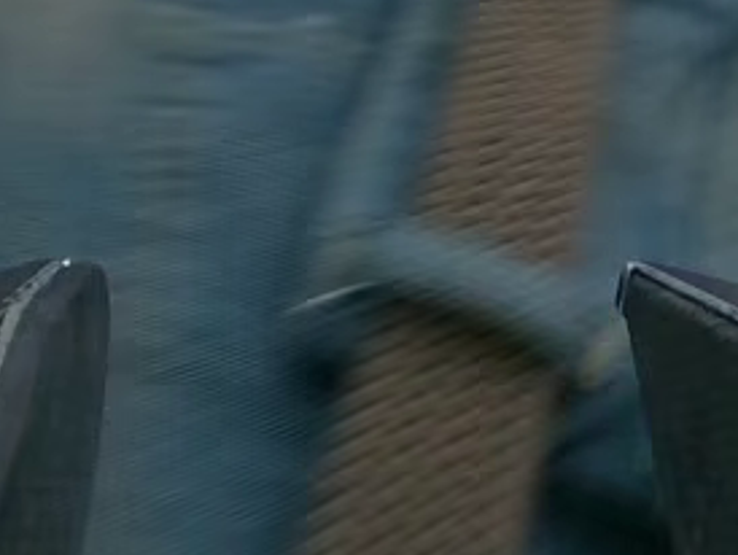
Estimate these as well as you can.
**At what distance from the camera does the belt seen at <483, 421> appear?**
Depth: 17.8 cm.

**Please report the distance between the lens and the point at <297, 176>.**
That's 22.0 cm.

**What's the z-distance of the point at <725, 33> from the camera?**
The camera is 27.9 cm from the point at <725, 33>.

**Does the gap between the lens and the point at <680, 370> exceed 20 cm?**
nope

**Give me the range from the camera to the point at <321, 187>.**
Maybe 21.9 cm.

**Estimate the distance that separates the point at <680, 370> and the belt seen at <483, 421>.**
Close to 9.3 cm.

